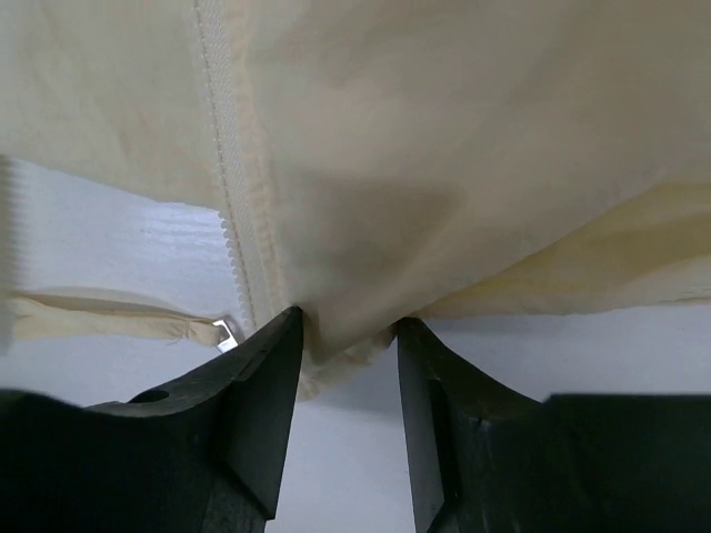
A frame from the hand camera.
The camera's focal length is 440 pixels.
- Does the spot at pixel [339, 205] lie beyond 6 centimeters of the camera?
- yes
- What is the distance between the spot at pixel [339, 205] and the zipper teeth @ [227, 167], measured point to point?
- 3.4 centimeters
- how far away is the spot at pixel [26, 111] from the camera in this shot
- 12.0 centimeters
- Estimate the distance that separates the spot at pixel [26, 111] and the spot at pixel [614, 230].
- 17.2 centimeters
